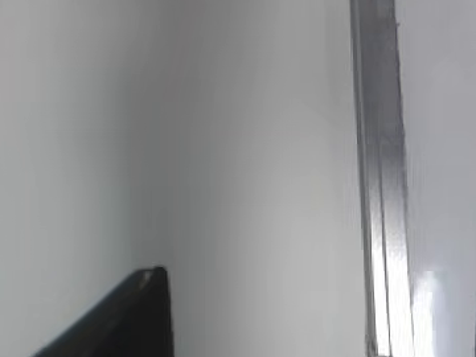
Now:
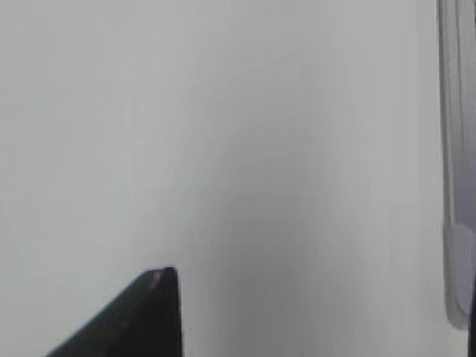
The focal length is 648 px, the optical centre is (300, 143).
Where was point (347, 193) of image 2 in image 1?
[256, 326]
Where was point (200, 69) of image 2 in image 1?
[58, 178]
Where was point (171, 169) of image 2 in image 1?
[46, 315]
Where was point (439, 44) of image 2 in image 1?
[354, 121]
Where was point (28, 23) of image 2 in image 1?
out of view
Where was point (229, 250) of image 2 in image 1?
out of view
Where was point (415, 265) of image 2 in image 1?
out of view
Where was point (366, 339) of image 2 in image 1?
out of view
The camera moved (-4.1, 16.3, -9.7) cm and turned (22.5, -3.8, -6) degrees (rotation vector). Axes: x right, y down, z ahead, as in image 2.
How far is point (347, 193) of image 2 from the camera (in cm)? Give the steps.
Same point in image 1: (256, 326)
Lens distortion: small
With the camera's turn undone = (256, 326) rotated by (-22.5, 3.8, 6) degrees = (256, 647)
Parallax in y = 647 - 193 = 454 px
Pixels from centre = 647 - 143 = 504 px
Depth = (focal length × move down - pixels from centre × move ahead) / parallax = (648 × 16.3 - 504 × (-9.7)) / 454 = (10562.4 - (-4888.8)) / 454 = 15451.2 / 454 = 34.0 cm
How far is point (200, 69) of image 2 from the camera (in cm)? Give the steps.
Same point in image 1: (58, 178)
Lens distortion: small
With the camera's turn undone = (58, 178) rotated by (-22.5, 3.8, 6) degrees = (69, 422)
Parallax in y = 422 - 69 = 353 px
Pixels from centre = 422 - 143 = 279 px
Depth = (focal length × move down - pixels from centre × move ahead) / parallax = (648 × 16.3 - 279 × (-9.7)) / 353 = (10562.4 - (-2706.3)) / 353 = 13268.7 / 353 = 37.6 cm
